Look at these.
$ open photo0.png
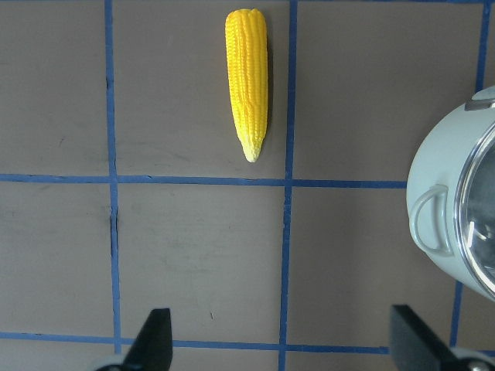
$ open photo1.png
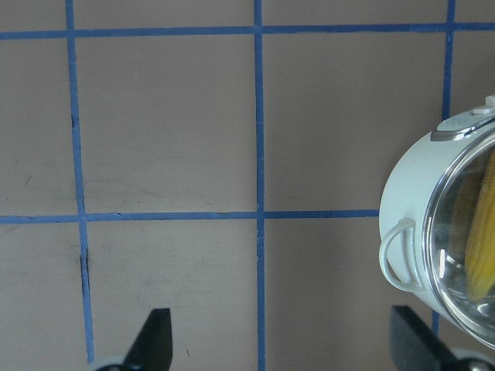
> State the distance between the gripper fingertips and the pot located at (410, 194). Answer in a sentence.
Distance from the claw tips to the pot located at (410, 194) is estimated at 27.1 centimeters.
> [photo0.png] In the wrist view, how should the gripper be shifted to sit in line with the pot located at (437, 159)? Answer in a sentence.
In its own frame, the gripper should go toward the pot located at (437, 159) by 19.4 centimeters to the right and 6.2 centimeters up.
